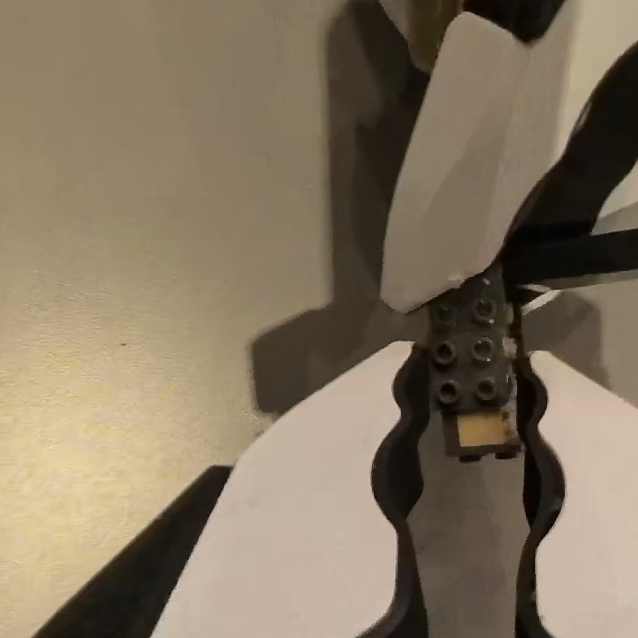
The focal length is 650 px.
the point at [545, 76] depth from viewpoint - 4.1 in
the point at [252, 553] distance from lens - 3.2 in
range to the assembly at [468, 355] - 5.2 in
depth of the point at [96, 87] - 6.9 in
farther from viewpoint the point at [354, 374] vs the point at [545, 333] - the point at [545, 333]
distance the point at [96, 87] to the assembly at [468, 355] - 4.3 in
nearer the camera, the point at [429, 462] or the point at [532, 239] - the point at [532, 239]
